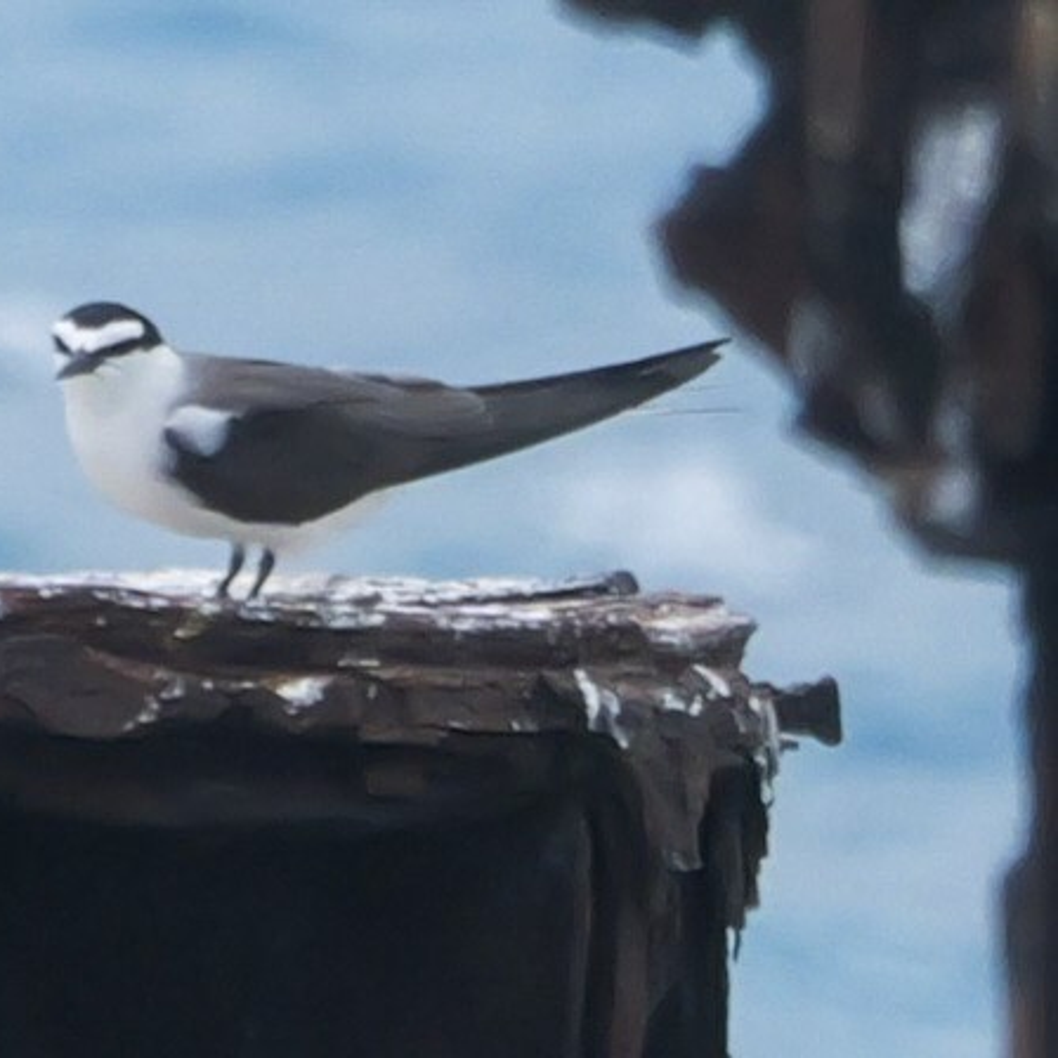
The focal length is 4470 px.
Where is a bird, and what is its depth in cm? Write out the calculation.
Pixel: (298, 430)
Edge pixels: (72, 435), (719, 355)
Size in the image = √((719 - 72)² + (435 - 355)²) = 652 px
Actual size ≈ 30.0 cm
Distance = focal length × actual size / size in the image = 4470 × 30.0 / 652 = 205.7 cm
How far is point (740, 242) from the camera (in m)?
2.78
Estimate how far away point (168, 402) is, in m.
2.06
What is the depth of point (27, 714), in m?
1.73
